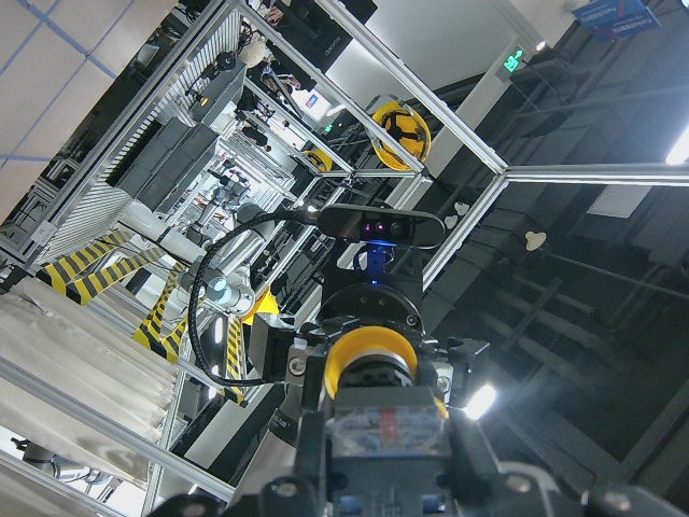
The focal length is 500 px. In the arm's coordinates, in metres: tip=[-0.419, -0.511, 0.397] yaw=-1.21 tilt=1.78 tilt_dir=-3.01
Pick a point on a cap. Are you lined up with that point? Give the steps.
Cap: pixel (370, 360)
Going straight down, the gripper lands at: (335, 404)
Gap right in the picture ~ 0.000 m
Gap up in the picture ~ -0.040 m, after correcting for the viewing angle (in raw pixels, the point is above the landing spot)
Picture right, in the arm's axes = (cos(yaw), sin(yaw)) = (cos(-1.21), sin(-1.21)) = (0.353, -0.936)
Picture up, in the arm's axes = (-sin(yaw), cos(yaw)) = (0.936, 0.353)
Move = gap right * picture right + gap up * picture up = 0.000 * (0.353, -0.936) + (-0.040) * (0.936, 0.353) = (-0.037, -0.014) m
New position = tip + move = (-0.419, -0.511) + (-0.037, -0.014) = (-0.456, -0.525) m
Distance to move = sqrt((-0.037)**2 + (-0.014)**2) = 0.040 m
Lined up (within 0.02 m)? 0.040 >= 0.02, so no
